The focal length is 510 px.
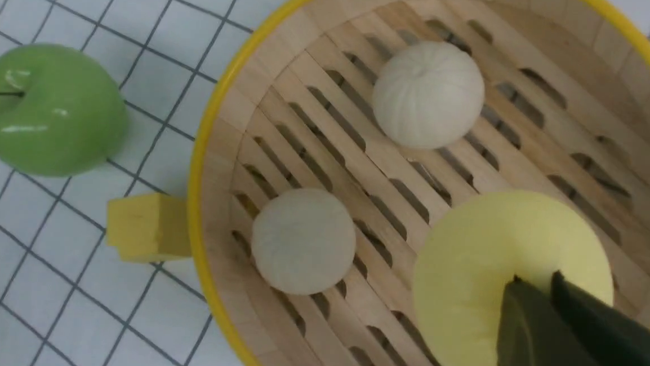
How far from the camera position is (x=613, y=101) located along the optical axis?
228 millimetres

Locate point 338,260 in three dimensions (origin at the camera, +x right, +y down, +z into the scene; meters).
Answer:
(0.006, 0.037, 0.241)

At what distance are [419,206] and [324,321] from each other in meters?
0.076

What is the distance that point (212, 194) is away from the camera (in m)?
0.269

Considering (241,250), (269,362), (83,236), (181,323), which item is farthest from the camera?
(83,236)

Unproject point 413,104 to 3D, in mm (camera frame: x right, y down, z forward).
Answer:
(40, -36, 235)

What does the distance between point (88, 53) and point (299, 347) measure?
0.278 metres

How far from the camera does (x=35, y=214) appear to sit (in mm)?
372

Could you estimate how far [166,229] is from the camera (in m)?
0.296

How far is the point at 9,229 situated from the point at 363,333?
0.281 m

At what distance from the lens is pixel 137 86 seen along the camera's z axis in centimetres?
36.8

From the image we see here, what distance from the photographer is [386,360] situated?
0.246m

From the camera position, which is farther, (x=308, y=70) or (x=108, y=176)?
(x=108, y=176)

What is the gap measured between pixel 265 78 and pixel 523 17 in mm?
135

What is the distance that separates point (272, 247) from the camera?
23.9cm

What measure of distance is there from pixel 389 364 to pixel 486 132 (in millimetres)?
124

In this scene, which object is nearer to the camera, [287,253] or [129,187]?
[287,253]

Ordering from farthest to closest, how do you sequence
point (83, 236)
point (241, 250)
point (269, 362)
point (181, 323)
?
point (83, 236) → point (181, 323) → point (241, 250) → point (269, 362)

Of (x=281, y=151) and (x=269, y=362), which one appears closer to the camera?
(x=269, y=362)

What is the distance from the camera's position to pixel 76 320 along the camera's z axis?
13.34 inches

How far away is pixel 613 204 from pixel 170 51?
0.293 meters

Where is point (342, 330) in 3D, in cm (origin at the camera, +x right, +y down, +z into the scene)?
(0.9, 7.4, 25.4)

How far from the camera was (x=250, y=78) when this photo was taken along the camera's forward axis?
0.895 feet
